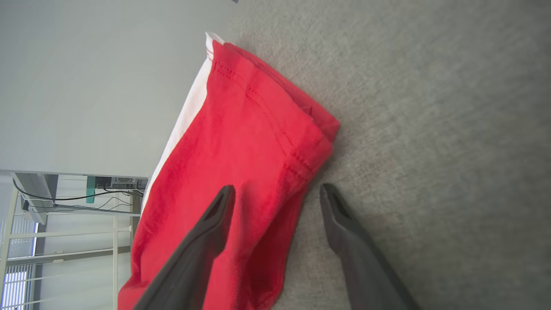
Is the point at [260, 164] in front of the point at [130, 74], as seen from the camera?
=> yes
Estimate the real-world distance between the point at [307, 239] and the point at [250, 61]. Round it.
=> approx 0.11 metres
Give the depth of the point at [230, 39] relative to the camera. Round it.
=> Close to 0.19 metres.
